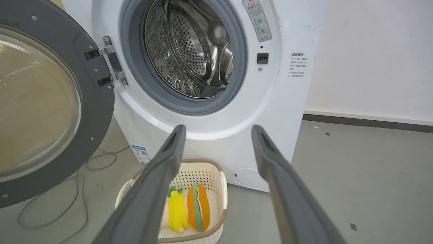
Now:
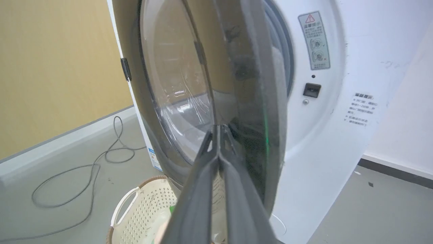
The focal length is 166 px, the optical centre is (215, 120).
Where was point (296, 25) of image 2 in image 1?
[242, 8]
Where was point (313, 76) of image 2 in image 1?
[261, 46]
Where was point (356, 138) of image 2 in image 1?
[300, 87]
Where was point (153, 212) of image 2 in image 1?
hidden
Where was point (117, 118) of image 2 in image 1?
hidden
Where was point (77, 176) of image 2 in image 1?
[62, 190]
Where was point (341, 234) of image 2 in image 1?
[311, 175]
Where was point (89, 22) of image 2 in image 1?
hidden
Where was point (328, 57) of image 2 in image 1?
[269, 29]
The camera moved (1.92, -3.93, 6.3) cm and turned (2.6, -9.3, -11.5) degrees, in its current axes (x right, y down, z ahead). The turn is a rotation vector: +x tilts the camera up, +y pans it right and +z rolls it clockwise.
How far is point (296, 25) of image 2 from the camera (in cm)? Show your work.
Match in image 1: (242, 8)
Lens distortion: small
Without the rotation = (242, 8) rotated by (-2.6, 9.3, 11.5) degrees = (291, 24)
Shift in x = 291 - 296 = -5 px, too small to triangulate
Estimated depth ~ 24.6 cm
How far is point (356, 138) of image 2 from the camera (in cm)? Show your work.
Match in image 1: (300, 87)
Lens distortion: too large to triangulate
Estimated depth ~ 25.3 cm
